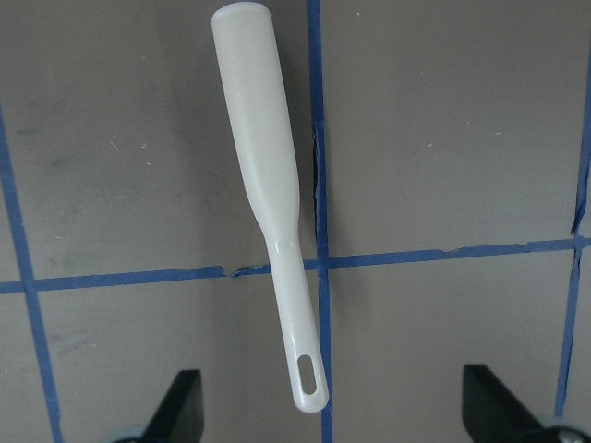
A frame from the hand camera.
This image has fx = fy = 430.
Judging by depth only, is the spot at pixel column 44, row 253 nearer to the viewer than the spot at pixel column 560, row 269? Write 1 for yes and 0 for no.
1
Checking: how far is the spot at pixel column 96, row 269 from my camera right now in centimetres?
about 34.2 cm
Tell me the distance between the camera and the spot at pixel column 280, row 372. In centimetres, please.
about 38.3 cm
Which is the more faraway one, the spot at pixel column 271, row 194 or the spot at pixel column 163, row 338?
the spot at pixel column 163, row 338
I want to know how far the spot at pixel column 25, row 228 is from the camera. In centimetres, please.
about 32.8 cm
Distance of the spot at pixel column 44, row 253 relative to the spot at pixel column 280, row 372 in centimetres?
about 21.8 cm
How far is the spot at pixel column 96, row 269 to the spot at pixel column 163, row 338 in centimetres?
about 7.9 cm
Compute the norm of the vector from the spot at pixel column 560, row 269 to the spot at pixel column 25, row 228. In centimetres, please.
about 45.6 cm
